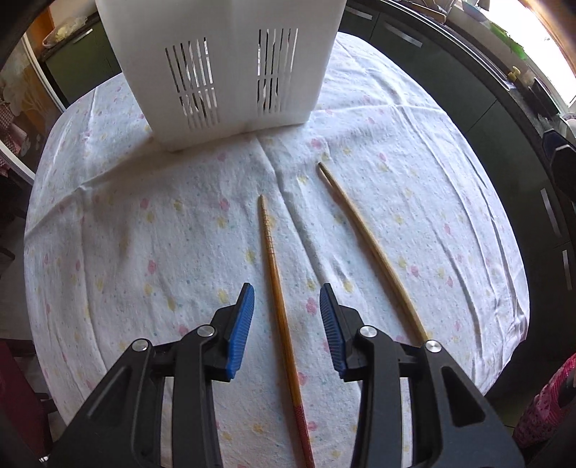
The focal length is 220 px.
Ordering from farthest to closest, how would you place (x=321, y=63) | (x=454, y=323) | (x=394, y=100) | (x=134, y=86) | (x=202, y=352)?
(x=394, y=100) > (x=454, y=323) > (x=321, y=63) > (x=134, y=86) > (x=202, y=352)

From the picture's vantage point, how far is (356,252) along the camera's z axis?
0.490 ft

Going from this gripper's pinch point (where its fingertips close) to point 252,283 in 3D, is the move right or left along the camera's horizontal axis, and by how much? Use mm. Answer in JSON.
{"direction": "left", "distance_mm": 21}

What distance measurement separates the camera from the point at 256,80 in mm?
120

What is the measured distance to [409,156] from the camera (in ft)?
0.605

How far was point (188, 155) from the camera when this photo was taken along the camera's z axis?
0.523 feet

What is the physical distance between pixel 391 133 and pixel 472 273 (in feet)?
0.532

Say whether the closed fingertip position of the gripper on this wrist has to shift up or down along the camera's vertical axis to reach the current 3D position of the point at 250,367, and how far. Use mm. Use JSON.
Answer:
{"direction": "down", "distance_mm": 47}

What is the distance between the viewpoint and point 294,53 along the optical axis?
10.5cm

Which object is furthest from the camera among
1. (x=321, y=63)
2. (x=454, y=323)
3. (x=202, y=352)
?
(x=454, y=323)

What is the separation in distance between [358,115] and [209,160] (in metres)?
0.149

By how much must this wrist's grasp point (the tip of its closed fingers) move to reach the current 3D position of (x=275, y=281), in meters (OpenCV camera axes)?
(-0.006, -0.006, 0.006)

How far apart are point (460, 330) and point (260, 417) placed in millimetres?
177

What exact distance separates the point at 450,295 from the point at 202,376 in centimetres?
18.9

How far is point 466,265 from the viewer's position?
0.510ft

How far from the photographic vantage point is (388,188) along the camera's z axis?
16.9 cm

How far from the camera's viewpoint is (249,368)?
120mm

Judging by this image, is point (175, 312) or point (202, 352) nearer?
point (202, 352)

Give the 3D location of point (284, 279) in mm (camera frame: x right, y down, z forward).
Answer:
(-1, 28, 139)

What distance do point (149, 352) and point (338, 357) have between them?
68 mm

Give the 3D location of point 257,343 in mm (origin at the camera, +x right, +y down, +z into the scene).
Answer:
(-18, 66, 125)

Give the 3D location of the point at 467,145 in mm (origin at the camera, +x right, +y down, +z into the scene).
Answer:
(248, -124, 209)

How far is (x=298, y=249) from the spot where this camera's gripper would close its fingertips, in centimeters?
3.1

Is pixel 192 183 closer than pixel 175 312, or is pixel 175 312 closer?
pixel 175 312

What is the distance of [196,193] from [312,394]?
0.162 meters

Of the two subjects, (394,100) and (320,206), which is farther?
(394,100)

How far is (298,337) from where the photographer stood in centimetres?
12.9
